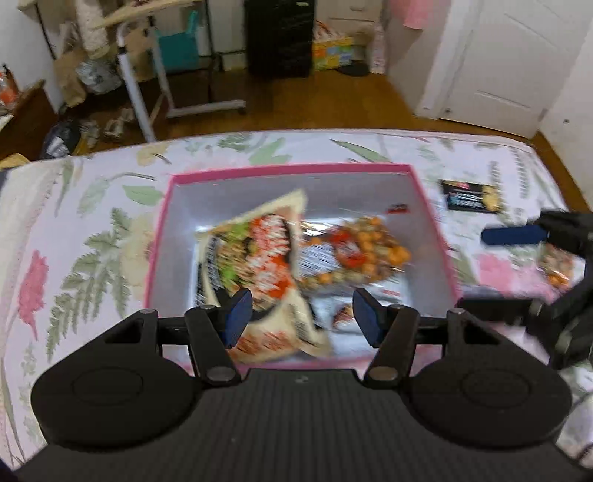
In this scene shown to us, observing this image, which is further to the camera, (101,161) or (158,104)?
(158,104)

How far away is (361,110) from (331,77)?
0.363 meters

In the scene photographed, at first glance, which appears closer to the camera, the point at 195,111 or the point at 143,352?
the point at 143,352

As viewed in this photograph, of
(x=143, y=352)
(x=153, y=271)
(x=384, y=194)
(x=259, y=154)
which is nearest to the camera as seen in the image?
(x=143, y=352)

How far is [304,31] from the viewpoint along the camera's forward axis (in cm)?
118.2

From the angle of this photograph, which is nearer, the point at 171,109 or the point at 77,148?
the point at 77,148

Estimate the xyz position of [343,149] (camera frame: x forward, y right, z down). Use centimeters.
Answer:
(47.7, 7.8, -14.3)

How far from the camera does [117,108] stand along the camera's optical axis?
3.925 ft

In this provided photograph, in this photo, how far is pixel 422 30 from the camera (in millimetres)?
1004

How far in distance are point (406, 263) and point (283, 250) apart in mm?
169

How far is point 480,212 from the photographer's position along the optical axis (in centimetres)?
40.5

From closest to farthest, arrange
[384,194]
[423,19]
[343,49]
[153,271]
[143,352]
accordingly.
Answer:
[143,352], [153,271], [384,194], [423,19], [343,49]

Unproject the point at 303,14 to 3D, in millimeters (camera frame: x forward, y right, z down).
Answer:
(1085, 19, -1084)

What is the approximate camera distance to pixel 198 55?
3.927 ft

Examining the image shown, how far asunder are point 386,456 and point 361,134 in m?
0.542

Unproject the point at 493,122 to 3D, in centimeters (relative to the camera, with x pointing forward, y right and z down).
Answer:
(127.2, 116.8, -64.3)

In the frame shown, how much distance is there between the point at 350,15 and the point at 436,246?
1.673 meters

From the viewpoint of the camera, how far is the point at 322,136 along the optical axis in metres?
0.500

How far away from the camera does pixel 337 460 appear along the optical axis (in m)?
0.035

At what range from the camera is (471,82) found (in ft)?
3.508

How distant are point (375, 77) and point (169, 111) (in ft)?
3.994

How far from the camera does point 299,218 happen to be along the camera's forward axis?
0.299m

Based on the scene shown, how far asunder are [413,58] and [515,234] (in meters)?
1.417
